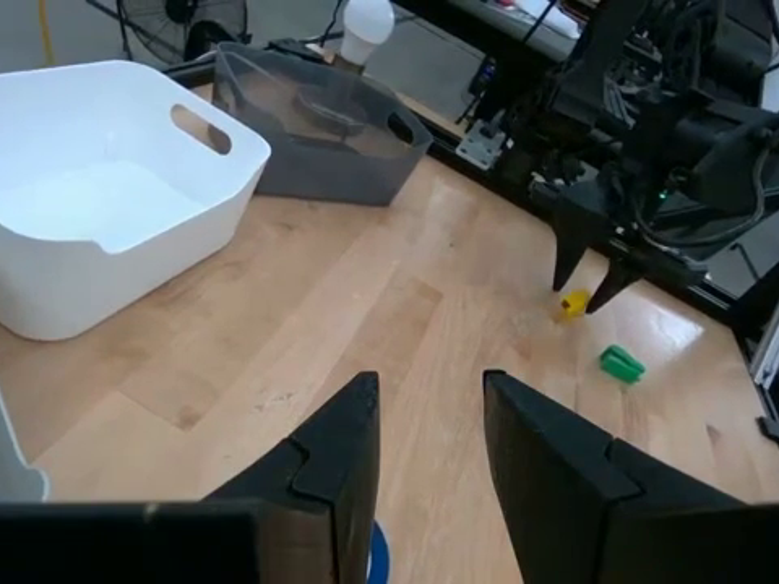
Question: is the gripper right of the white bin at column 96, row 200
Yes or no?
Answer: Yes

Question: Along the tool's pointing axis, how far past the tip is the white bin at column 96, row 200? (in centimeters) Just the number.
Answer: 28.4

